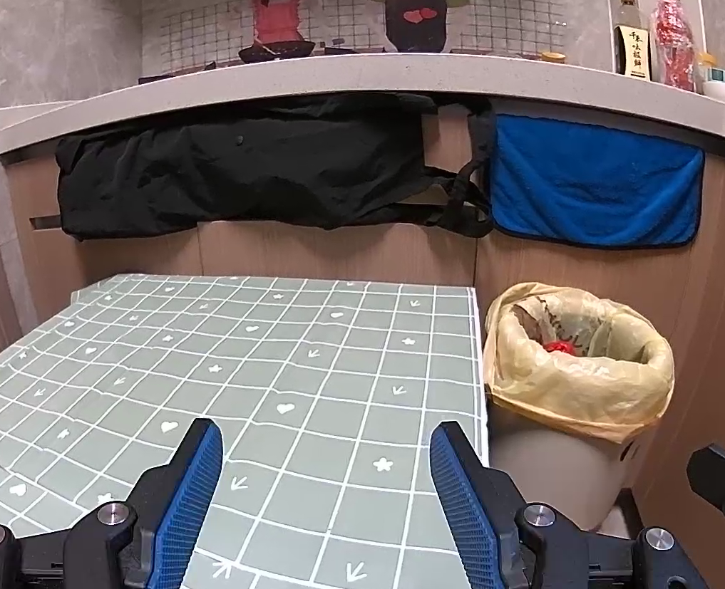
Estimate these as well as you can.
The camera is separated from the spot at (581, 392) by 41.3 centimeters.
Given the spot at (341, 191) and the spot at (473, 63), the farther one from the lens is the spot at (341, 191).
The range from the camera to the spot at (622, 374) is 39.8 centimeters.
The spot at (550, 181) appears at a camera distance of 55.9 centimeters.
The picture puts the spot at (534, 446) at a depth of 46.6 centimeters.
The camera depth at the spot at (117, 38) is 98.4 centimeters.
